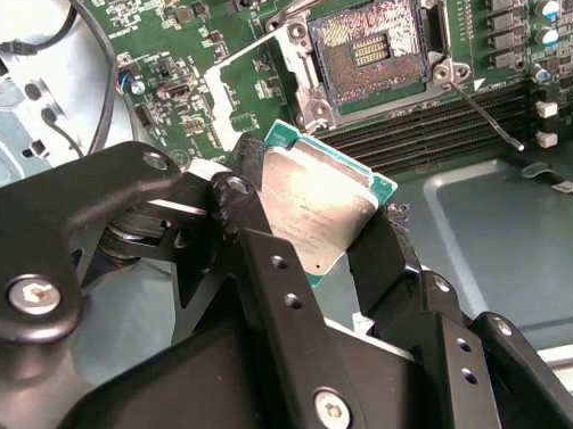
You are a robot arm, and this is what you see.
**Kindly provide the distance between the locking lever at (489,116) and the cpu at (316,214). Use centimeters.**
Around 17.6 centimeters

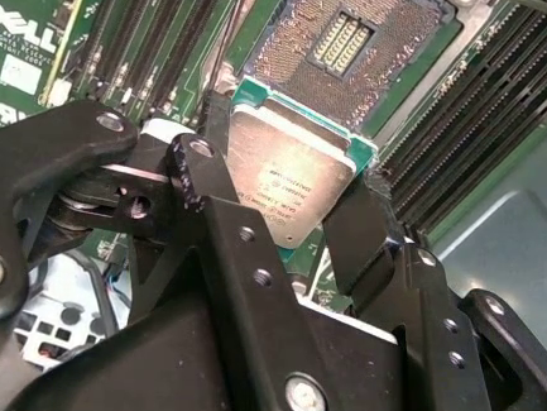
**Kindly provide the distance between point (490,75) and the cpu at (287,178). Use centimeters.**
Around 8.8 centimeters

